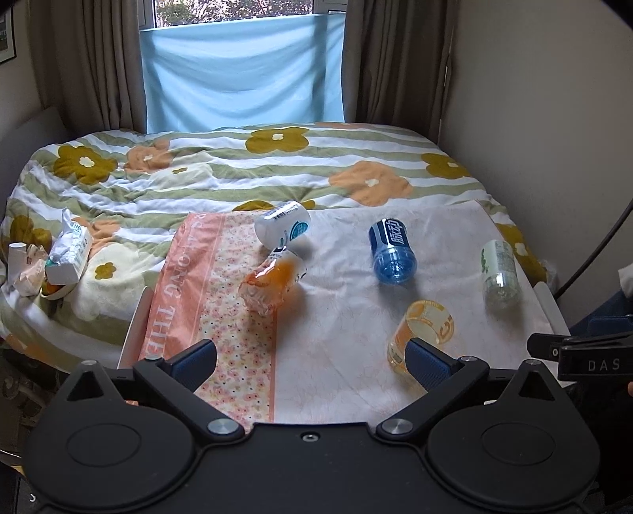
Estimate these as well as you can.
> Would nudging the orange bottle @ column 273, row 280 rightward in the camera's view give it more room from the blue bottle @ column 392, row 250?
no
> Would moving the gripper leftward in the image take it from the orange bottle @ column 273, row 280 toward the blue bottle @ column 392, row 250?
no
